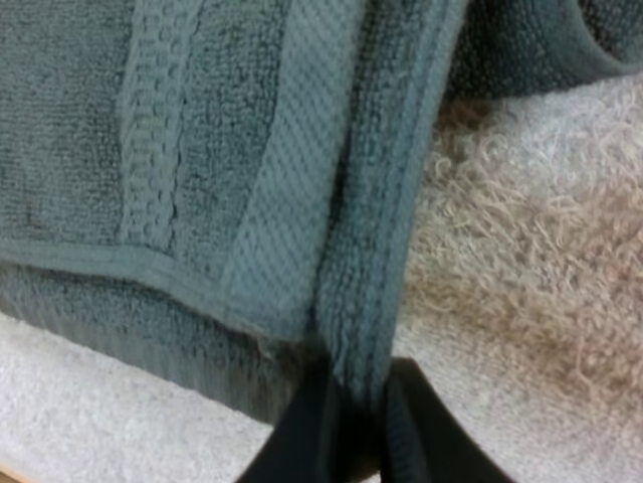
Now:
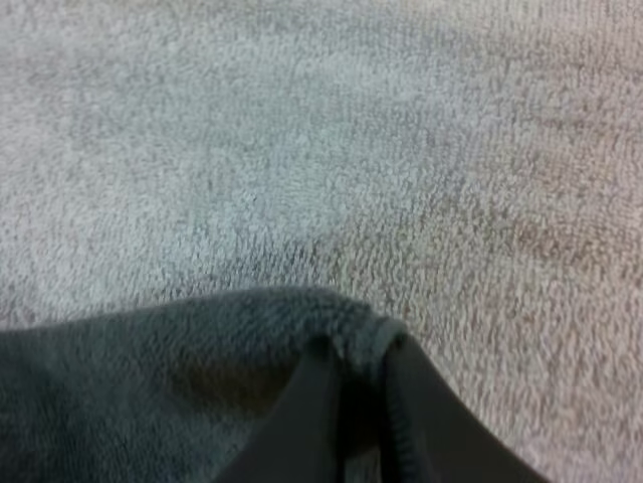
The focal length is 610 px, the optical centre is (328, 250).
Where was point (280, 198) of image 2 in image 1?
out of view
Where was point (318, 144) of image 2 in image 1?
out of view
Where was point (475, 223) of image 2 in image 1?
out of view
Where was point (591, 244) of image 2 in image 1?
out of view
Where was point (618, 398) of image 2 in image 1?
out of view
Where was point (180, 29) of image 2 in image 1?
out of view
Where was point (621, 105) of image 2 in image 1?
out of view
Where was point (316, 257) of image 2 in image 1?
out of view
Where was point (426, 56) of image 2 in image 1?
out of view
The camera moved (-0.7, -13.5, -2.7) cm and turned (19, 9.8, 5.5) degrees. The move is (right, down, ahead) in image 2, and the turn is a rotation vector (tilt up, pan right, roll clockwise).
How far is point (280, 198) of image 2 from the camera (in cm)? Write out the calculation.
Match in image 1: out of view, so can't triangulate
Estimated depth ≈ 21.3 cm
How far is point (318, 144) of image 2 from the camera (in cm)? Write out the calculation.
Match in image 1: out of view, so can't triangulate
Estimated depth ≈ 21.3 cm
